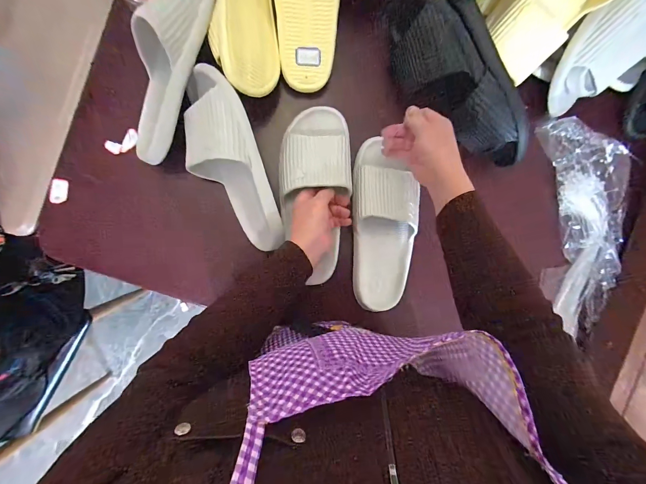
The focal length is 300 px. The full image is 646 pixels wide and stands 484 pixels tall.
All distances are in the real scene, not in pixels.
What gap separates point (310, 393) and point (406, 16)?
1.671ft

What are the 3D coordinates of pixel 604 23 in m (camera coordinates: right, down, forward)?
(0.411, -0.318, 0.432)

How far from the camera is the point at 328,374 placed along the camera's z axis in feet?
0.715

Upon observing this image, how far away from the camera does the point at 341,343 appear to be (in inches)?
10.75

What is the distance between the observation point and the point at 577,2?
0.422 meters

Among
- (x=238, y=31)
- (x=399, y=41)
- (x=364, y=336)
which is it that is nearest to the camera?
(x=364, y=336)

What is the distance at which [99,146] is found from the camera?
1.530 feet

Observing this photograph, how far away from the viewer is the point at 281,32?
1.459 feet

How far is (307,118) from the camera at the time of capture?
0.480 m

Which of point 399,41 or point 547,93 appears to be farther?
point 547,93

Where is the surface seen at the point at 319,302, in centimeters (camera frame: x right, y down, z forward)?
(-0.5, 9.7, 47.6)

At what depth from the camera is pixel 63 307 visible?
75.7cm

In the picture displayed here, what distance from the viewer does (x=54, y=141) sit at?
0.473 m

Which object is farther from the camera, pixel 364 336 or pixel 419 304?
pixel 419 304

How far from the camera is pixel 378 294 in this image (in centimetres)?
49.7

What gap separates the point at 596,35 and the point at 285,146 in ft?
1.623

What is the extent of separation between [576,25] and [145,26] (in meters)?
0.604

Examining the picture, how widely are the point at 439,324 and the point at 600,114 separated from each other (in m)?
0.504

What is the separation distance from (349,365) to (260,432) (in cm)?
8.4

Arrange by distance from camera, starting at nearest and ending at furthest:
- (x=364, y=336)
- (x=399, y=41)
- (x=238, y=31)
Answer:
(x=364, y=336) → (x=238, y=31) → (x=399, y=41)

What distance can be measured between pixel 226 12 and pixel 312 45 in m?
0.126

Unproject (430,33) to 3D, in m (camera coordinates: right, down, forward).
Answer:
(0.156, -0.303, 0.430)
